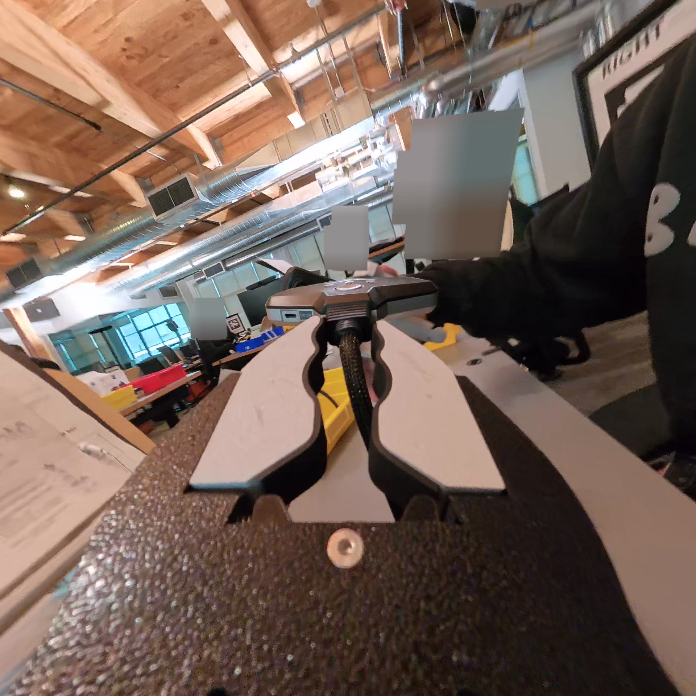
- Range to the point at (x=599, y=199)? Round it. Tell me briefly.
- In camera coordinates, the point at (x=599, y=199) has a depth of 0.32 m.
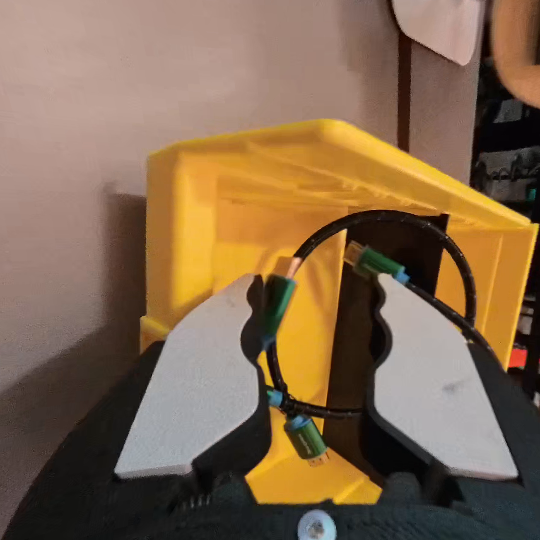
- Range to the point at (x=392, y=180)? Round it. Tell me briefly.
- In camera coordinates, the point at (x=392, y=180) has a depth of 0.12 m.
